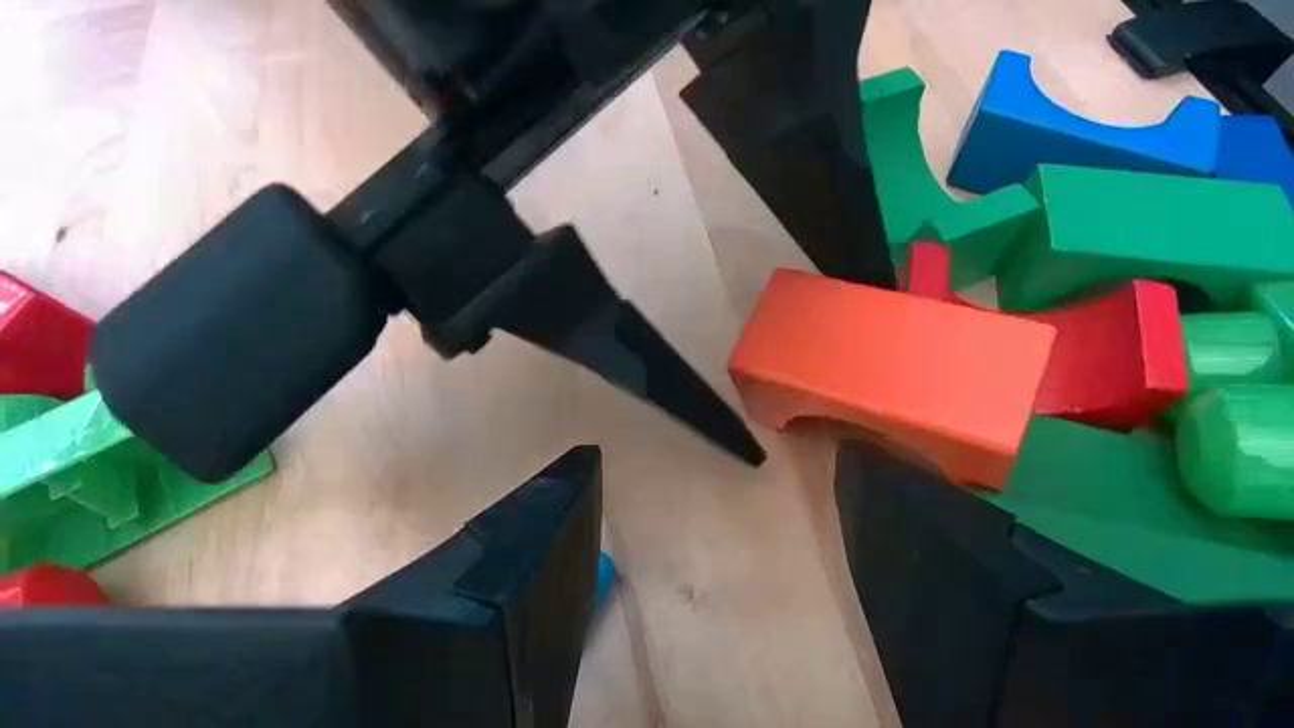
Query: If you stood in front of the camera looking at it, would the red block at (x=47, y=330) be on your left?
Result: no
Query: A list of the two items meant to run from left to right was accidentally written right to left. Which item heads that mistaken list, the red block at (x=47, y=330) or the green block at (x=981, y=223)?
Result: the green block
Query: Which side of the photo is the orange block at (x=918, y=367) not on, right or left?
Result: left
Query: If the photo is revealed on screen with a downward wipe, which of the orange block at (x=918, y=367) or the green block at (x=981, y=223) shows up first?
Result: the green block
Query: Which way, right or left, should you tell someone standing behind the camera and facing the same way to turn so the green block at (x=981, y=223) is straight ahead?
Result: right
